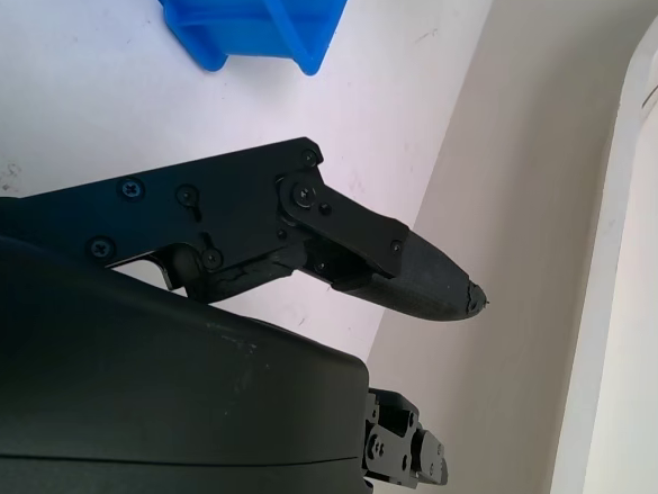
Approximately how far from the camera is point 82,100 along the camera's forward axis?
19.3 cm

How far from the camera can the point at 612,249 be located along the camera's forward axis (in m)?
0.431

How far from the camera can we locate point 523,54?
0.646 m

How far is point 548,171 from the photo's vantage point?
22.07 inches

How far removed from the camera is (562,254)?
20.07 inches

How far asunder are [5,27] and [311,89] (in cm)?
21.1

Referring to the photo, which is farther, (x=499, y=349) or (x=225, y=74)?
(x=499, y=349)

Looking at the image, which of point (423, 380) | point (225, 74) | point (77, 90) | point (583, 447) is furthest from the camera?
point (423, 380)

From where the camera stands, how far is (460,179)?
2.014 ft

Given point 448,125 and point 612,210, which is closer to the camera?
point 612,210

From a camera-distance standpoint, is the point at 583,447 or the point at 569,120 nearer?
the point at 583,447

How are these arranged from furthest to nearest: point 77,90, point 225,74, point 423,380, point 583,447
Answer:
point 423,380, point 583,447, point 225,74, point 77,90

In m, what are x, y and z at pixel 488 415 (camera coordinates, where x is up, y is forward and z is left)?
(-0.185, 0.478, -0.175)

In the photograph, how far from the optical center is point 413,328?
0.556 meters

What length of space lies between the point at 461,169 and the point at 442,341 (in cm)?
24.5

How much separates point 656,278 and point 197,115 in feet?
1.796

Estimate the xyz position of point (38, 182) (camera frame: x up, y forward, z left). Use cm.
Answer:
(2.6, 18.3, 11.9)

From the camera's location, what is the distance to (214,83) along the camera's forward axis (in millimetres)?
256

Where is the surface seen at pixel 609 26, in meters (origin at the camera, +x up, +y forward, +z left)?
(0.306, 0.598, -0.388)

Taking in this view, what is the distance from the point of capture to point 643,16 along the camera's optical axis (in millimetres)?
582

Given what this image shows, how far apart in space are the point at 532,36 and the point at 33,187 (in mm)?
696

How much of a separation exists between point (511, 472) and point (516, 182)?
1.135 ft

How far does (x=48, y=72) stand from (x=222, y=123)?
0.102 meters
